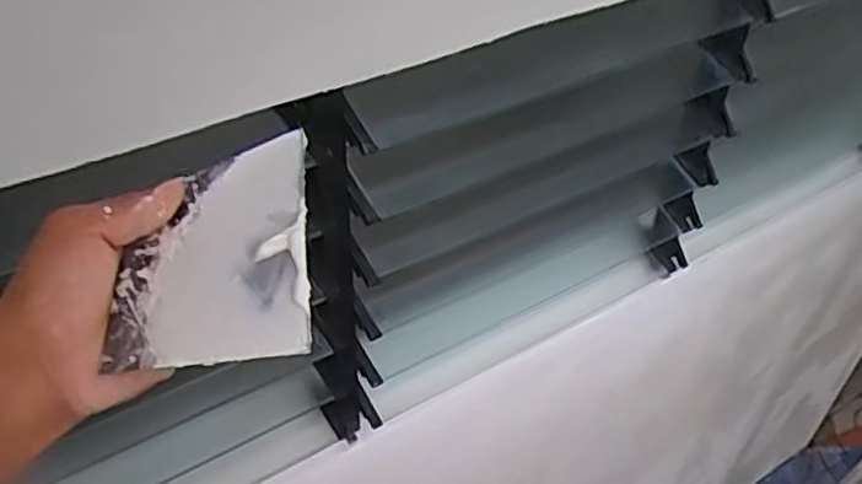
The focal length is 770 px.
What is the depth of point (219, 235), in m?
0.380
